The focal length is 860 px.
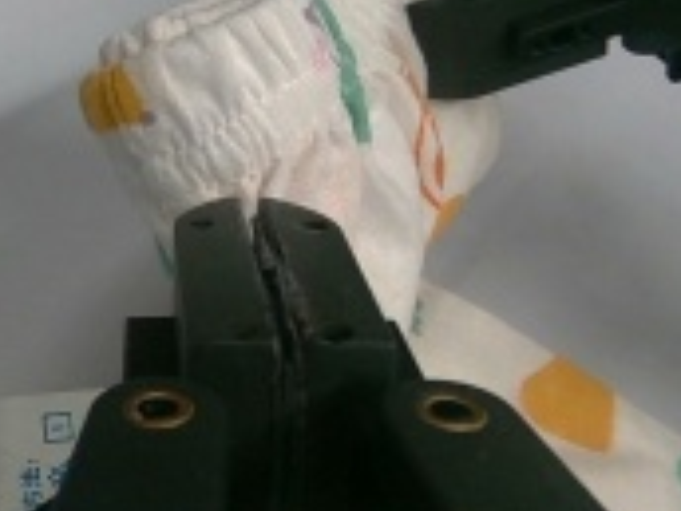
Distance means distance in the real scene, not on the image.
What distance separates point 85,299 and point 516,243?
0.152 m

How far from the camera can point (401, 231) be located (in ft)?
0.536

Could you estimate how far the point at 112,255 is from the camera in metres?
0.208

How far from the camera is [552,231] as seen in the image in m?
0.308

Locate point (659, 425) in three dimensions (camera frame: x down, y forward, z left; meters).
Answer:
(0.049, 0.274, -0.090)

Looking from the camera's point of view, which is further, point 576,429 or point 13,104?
point 576,429

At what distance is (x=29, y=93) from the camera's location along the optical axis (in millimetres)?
224

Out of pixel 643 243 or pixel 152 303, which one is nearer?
pixel 152 303

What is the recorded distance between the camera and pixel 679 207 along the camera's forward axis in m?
0.359

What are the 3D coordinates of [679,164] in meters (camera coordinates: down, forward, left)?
(-0.038, 0.380, -0.134)

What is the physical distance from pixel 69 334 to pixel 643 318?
0.643 feet

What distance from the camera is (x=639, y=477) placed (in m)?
0.259

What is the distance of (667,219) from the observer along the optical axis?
0.349 meters

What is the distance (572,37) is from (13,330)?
13.4 centimetres

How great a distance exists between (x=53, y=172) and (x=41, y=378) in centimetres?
5.9

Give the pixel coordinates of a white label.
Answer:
(33, 469)

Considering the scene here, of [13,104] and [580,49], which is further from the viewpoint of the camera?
[13,104]

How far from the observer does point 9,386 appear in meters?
0.176
